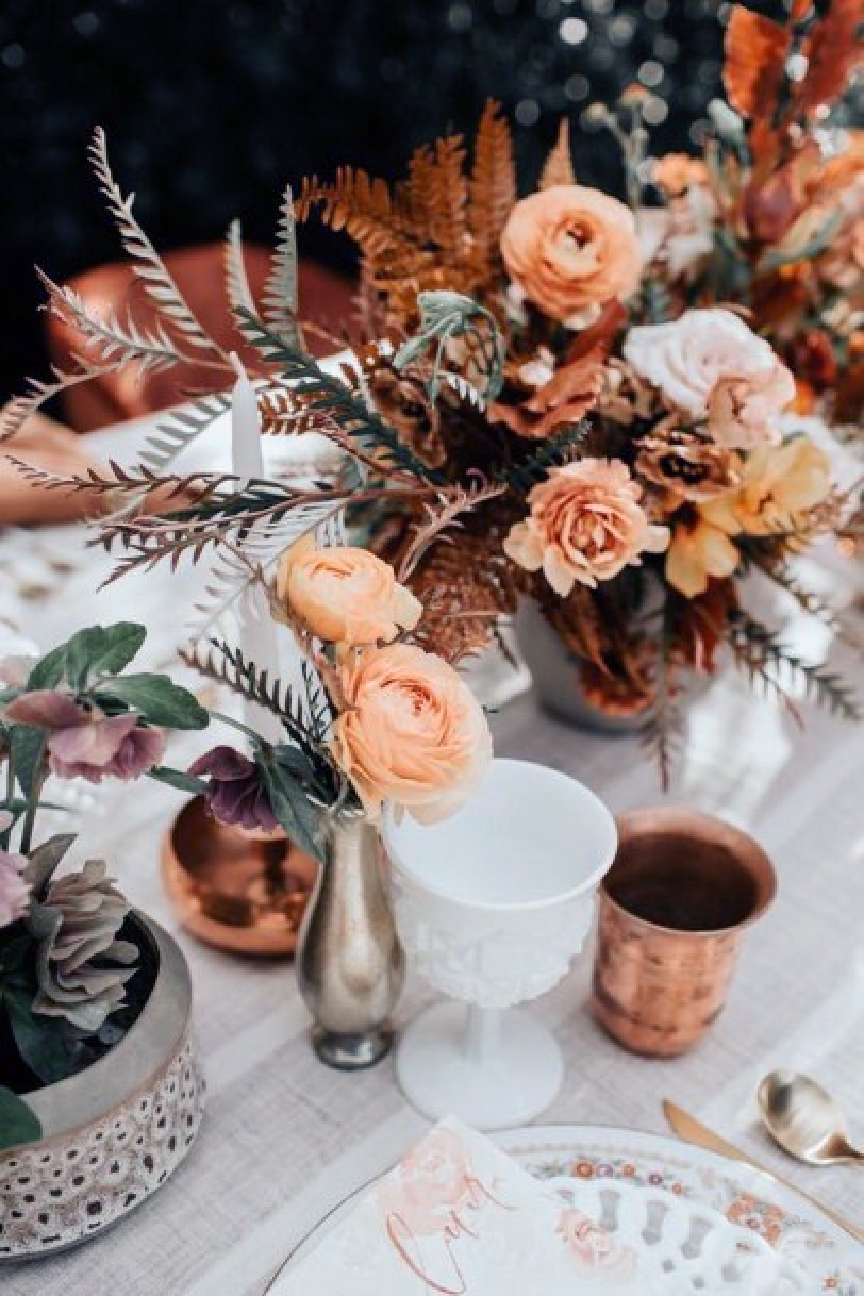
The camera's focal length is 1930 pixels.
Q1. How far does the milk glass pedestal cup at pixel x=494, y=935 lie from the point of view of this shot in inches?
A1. 28.7

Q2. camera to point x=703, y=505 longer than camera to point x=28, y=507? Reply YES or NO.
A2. NO

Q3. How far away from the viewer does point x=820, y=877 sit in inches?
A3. 36.2

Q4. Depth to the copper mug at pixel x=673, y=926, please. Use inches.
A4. 32.4

